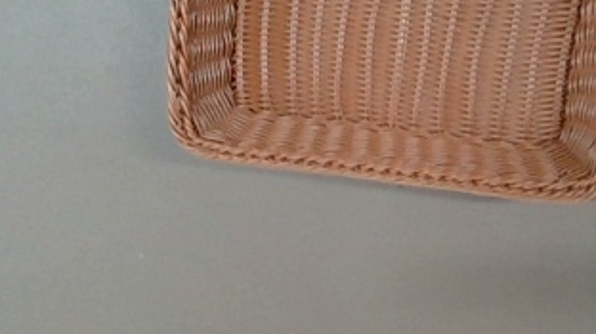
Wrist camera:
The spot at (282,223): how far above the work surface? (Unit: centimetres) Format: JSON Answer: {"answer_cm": 0.0}
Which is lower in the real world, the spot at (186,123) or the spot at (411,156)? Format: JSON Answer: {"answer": "spot at (411,156)"}
